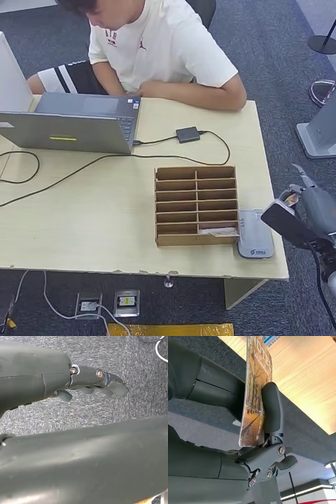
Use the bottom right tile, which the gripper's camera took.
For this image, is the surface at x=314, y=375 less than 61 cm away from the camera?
yep
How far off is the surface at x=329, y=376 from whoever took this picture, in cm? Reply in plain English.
The distance from the camera to the surface at x=329, y=376 is 30.5 cm.
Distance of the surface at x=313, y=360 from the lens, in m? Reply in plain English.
The camera sees the surface at x=313, y=360 at a depth of 0.268 m.
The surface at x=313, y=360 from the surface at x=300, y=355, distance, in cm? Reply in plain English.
The Euclidean distance from the surface at x=313, y=360 to the surface at x=300, y=355 measures 3.0 cm.
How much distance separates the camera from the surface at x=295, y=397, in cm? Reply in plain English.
Seen from the camera, the surface at x=295, y=397 lies at a depth of 34.2 cm.
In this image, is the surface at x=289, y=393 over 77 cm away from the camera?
nope
